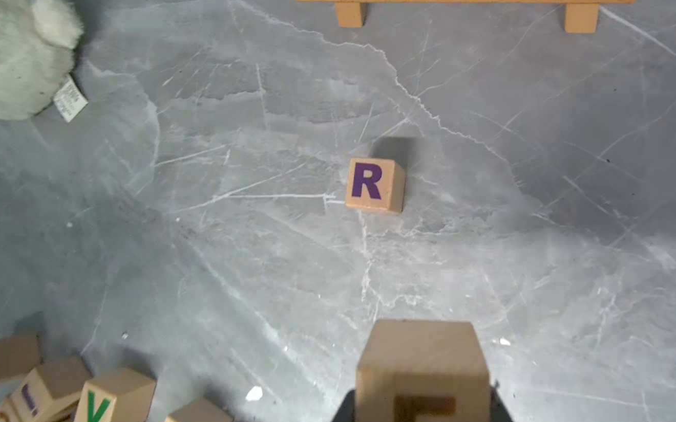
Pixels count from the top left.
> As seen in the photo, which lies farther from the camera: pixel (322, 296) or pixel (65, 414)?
pixel (65, 414)
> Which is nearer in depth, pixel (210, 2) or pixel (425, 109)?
pixel (425, 109)
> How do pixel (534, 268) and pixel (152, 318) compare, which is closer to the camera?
pixel (534, 268)
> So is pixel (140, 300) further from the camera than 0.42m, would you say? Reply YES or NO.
NO
